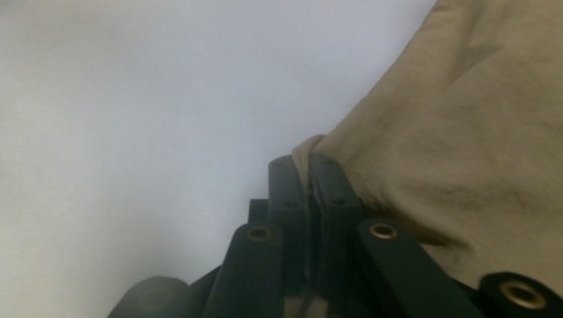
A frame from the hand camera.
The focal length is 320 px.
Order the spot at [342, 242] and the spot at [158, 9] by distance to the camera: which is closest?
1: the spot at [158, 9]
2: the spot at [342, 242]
2

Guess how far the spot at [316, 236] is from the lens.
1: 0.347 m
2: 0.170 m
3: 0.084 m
3

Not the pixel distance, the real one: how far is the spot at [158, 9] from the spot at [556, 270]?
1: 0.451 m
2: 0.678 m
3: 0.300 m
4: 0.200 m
4

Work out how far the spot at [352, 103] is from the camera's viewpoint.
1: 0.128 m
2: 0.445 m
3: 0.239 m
1

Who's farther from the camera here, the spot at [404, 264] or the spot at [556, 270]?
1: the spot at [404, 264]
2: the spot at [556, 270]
2

